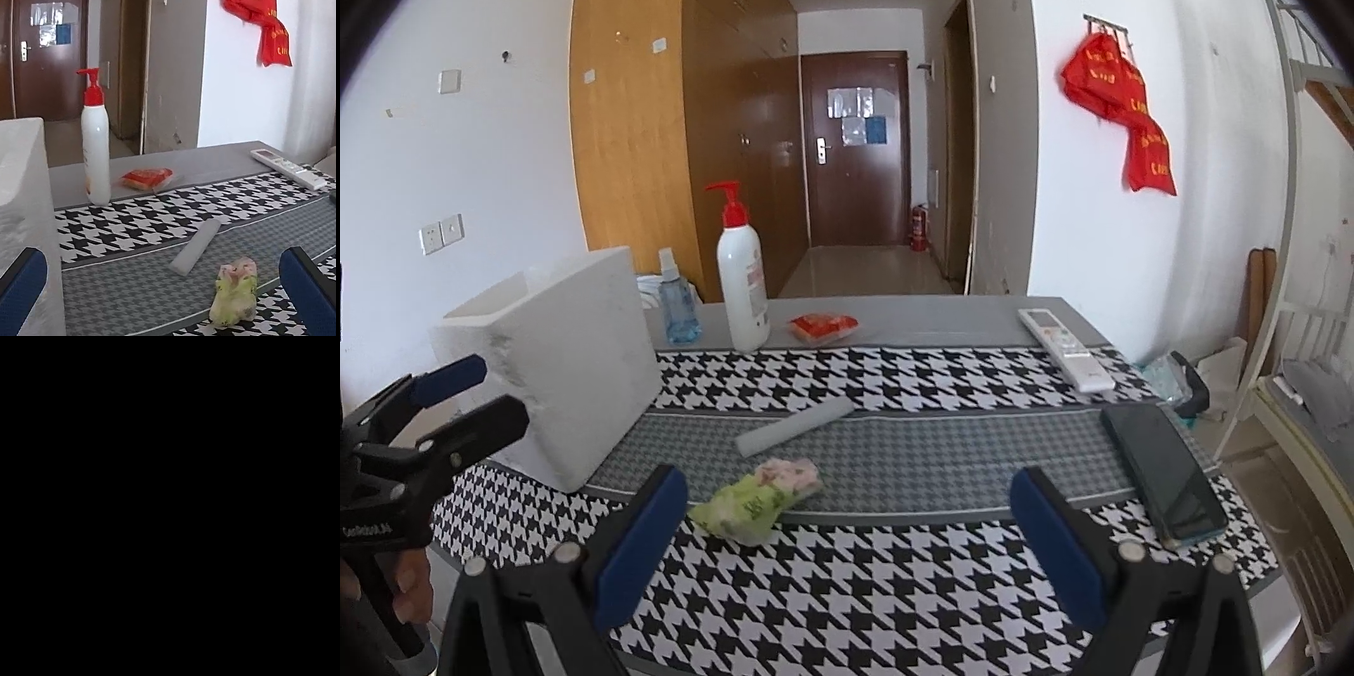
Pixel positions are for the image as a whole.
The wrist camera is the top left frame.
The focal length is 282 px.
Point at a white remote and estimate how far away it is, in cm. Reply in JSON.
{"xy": [290, 168], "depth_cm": 52.7}
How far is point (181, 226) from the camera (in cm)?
37.9
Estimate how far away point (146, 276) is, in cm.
28.9
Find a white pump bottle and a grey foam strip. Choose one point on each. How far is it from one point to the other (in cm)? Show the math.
White pump bottle: at (96, 142), depth ≈ 37.6 cm
Grey foam strip: at (195, 246), depth ≈ 32.7 cm
Gap in the image plane ≈ 18.3 cm
Depth gap = 37.6 − 32.7 = 4.9 cm
Straight-line distance = √(gap in the image plane² + depth gap²) = √(18.3² + 4.9²) = 18.9 cm
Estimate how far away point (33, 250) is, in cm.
9.7
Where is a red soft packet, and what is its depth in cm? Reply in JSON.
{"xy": [146, 179], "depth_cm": 45.8}
